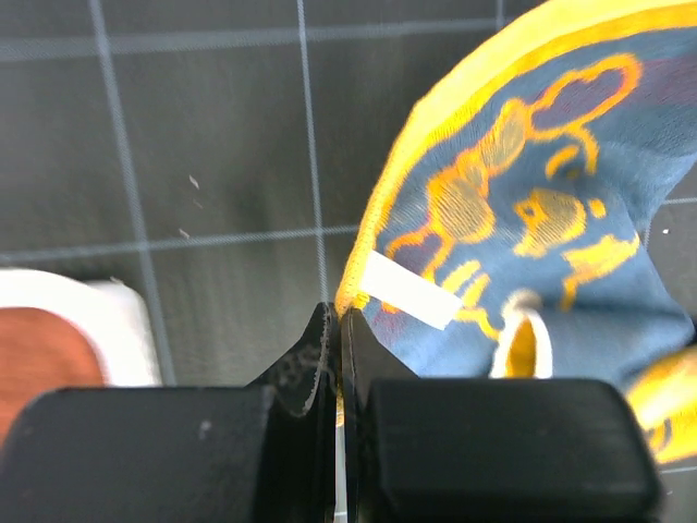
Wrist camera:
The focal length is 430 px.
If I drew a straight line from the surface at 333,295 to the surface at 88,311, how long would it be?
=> The segment joining the surface at 333,295 and the surface at 88,311 has a length of 14.6 centimetres.
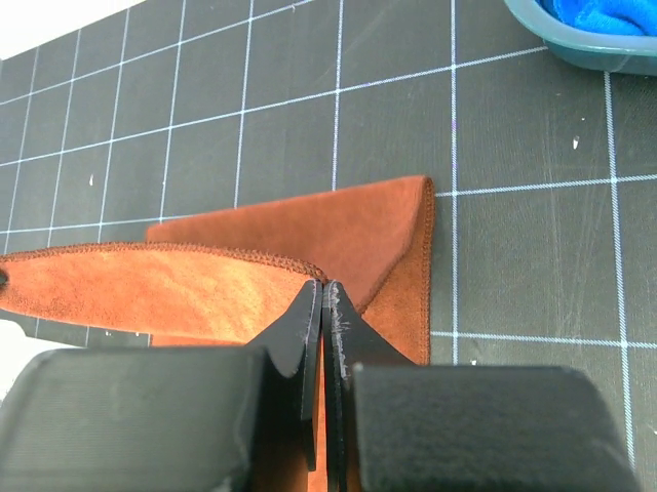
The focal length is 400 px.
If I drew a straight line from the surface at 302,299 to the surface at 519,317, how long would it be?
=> The segment joining the surface at 302,299 and the surface at 519,317 has a length of 21.6 centimetres.
